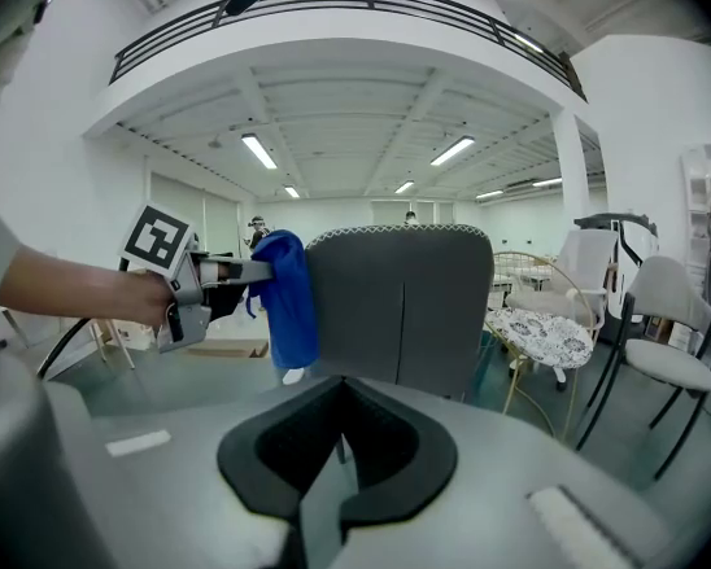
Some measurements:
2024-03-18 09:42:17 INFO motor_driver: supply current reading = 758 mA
Q1. What's the depth to the spot at [456, 218]?
A1. 574 cm.

Q2. Distance of the chair at [405, 305] from the lens?
A2. 30 cm.

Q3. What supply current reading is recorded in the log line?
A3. The recorded supply current reading is 758 mA.

Q4. In terms of distance to the camera, which is greater: the spot at [384, 213] or the spot at [444, 130]?
A4. The spot at [384, 213].

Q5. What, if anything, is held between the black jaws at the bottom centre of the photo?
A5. The black jaws at the bottom centre do not appear to be holding anything.

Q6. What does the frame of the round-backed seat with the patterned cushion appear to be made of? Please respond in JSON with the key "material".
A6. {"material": "metal"}

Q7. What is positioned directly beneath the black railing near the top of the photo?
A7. A white curved balcony edge

Q8. Give the 3D distance separating the spot at [297, 180] and the chair at [405, 305].
A8. 506 cm.

